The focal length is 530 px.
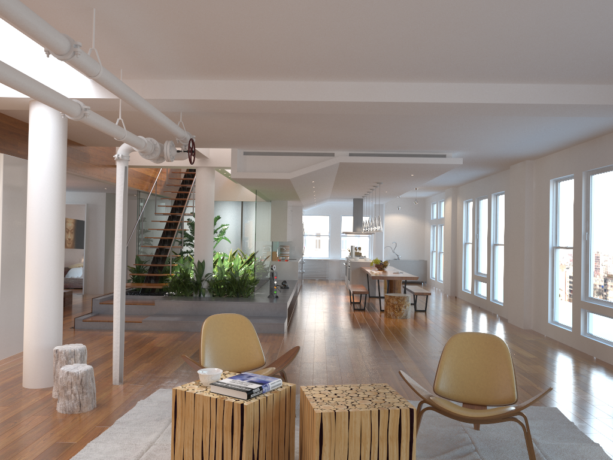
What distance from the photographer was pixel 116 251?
4.98 metres

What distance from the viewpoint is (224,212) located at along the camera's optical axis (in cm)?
1340

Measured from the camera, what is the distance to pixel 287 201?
12.7m

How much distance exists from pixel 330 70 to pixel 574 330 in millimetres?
5065

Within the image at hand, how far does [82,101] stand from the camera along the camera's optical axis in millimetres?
4884

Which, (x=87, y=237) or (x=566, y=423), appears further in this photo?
(x=87, y=237)

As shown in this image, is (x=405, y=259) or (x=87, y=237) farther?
(x=405, y=259)

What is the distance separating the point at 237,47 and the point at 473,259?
9.09m

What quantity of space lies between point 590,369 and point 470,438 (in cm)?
295

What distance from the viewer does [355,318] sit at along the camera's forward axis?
30.4 ft

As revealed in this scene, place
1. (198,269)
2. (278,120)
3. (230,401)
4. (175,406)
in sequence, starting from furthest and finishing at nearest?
(198,269)
(278,120)
(175,406)
(230,401)

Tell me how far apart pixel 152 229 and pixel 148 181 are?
1.03 m

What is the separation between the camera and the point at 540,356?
655cm

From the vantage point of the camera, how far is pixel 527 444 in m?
3.19

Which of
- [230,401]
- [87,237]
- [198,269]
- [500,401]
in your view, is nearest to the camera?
[230,401]

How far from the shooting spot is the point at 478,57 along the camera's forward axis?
400 cm

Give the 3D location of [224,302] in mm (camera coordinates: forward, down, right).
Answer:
(8355, 1135, -1295)

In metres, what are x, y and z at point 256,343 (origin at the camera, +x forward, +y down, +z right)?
(4.52, 0.97, -0.43)

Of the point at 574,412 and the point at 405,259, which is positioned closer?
the point at 574,412

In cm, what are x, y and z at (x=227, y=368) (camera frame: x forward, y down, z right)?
(437, 114, -65)

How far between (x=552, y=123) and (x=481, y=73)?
1.90m

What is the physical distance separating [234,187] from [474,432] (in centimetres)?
1022

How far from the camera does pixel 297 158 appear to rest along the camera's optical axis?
799cm
